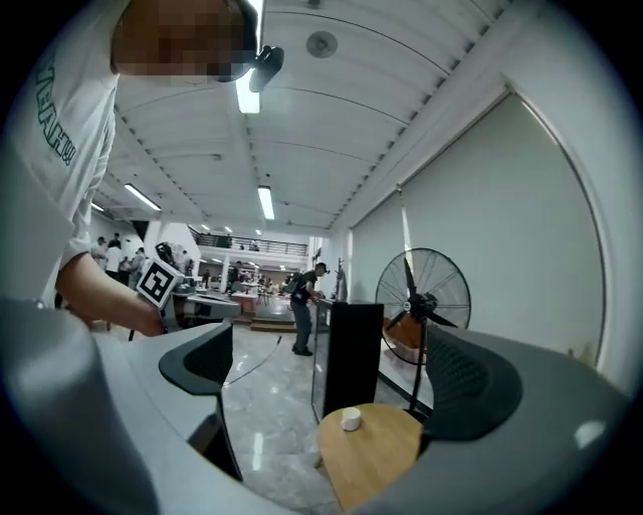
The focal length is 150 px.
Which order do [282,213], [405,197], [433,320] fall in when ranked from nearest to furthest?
[433,320] < [405,197] < [282,213]

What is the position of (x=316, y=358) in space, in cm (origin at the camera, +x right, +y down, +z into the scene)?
(-6.7, 83.7, 107.0)

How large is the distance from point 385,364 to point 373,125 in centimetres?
277.3

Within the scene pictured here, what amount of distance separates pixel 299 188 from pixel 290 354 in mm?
2871

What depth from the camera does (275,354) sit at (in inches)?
81.82

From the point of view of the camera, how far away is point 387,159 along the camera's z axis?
1760 mm

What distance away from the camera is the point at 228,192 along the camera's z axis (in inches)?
103.67

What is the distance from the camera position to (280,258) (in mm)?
4419

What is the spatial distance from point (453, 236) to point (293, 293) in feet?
7.117

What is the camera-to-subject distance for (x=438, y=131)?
1.042 metres

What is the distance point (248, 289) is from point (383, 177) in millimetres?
4040

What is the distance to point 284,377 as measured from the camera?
149.0cm

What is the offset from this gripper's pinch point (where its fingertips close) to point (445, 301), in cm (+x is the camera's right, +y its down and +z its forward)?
(69.5, 21.7, 60.5)

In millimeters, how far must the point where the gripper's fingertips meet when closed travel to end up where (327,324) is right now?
943

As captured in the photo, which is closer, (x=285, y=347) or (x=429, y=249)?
(x=429, y=249)

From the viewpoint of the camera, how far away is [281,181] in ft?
7.957

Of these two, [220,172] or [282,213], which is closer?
[220,172]

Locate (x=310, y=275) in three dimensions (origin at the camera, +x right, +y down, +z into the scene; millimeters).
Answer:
(-228, 335, 2384)

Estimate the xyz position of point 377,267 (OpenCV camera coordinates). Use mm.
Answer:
(826, 207, 2328)

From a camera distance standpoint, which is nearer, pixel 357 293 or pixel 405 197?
pixel 405 197

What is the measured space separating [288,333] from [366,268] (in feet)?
7.556

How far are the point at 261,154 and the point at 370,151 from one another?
58.77 inches

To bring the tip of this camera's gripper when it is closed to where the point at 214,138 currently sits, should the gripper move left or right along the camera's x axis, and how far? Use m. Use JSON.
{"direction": "left", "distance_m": 1.439}

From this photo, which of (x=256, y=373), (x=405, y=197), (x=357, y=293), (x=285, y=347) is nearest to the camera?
(x=256, y=373)

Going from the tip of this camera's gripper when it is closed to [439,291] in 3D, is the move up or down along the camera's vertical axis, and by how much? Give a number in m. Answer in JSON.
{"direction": "down", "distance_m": 0.170}

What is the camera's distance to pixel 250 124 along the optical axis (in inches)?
52.25

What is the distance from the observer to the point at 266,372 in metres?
1.538
